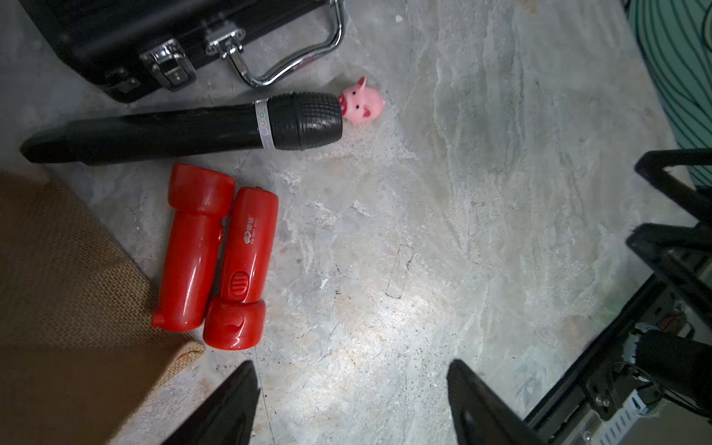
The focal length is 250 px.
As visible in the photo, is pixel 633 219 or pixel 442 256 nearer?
pixel 442 256

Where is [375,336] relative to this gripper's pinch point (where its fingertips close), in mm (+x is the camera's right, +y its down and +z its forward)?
(26, 58, 168)

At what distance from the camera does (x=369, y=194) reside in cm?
26.0

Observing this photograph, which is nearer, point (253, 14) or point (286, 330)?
point (253, 14)

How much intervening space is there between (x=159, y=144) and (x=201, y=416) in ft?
0.658

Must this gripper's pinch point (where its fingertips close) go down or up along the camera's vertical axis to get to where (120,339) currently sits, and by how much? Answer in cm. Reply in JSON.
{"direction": "down", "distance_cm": 2.5}

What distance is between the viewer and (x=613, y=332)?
340 millimetres

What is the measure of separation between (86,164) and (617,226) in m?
0.593

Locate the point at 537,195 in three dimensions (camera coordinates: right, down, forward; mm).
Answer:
(232, -37, 311)

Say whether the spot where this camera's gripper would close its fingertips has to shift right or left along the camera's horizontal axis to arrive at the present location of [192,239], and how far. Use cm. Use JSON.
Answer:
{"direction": "left", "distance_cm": 12.5}

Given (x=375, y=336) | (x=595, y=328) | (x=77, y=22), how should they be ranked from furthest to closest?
(x=595, y=328)
(x=375, y=336)
(x=77, y=22)

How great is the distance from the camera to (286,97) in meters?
0.203

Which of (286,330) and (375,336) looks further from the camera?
(375,336)

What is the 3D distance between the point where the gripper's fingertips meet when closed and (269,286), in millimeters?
163

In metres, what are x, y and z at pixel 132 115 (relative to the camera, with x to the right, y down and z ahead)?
(-0.170, -0.081, 0.193)

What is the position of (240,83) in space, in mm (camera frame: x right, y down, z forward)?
(-102, -124, 228)

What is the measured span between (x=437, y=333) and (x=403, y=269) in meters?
0.081

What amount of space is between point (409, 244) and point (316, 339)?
13.4cm

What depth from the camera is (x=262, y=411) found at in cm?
23.9

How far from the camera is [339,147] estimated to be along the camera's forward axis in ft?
0.826

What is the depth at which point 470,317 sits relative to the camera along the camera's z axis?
0.290 metres

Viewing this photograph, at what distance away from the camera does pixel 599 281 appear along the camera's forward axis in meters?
0.336

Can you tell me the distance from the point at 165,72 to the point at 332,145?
141 mm

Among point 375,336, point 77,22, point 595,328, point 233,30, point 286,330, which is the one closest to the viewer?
point 77,22

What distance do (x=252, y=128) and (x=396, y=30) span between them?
186 mm

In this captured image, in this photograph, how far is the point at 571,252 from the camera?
325mm

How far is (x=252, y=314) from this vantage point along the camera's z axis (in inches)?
7.96
